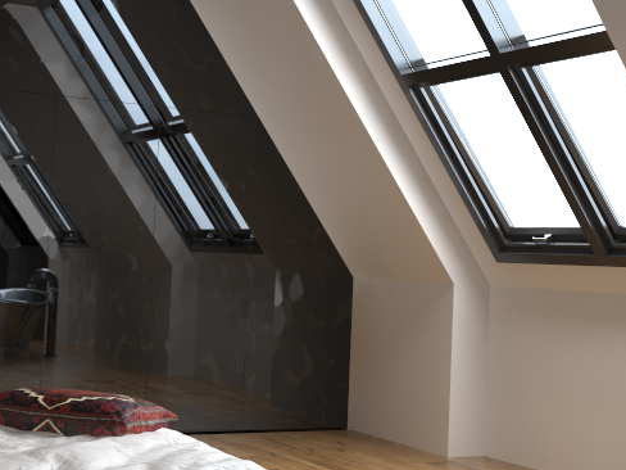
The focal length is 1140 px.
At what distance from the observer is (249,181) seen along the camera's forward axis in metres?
7.24

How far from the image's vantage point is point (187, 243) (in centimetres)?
702

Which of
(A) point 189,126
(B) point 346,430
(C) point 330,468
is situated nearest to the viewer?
(C) point 330,468

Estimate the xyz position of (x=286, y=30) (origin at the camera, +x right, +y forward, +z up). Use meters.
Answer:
(-0.15, 6.38, 1.15)

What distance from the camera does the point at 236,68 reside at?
7.11 meters

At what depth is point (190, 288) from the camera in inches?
277

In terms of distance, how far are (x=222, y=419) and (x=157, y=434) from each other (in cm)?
290

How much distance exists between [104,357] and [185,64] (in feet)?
6.11

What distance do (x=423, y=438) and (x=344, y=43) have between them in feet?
7.85

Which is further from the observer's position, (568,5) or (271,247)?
(271,247)

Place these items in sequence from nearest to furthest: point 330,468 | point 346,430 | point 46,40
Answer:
1. point 330,468
2. point 46,40
3. point 346,430

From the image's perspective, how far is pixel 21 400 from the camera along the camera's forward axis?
4.44 m

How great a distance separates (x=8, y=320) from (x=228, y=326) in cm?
141

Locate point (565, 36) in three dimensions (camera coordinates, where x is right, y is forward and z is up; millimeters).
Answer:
(1118, 5114, 882)

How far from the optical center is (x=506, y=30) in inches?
214

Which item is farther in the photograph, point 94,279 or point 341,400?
point 341,400

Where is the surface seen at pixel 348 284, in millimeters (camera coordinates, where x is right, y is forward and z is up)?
(231, 7610, -328)

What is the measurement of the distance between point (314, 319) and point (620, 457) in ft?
7.53

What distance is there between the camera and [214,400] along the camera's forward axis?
23.4 feet

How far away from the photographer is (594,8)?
4947 millimetres

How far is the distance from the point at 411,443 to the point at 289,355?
38.6 inches

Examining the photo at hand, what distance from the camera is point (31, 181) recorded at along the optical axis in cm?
652

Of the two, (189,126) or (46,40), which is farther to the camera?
(189,126)
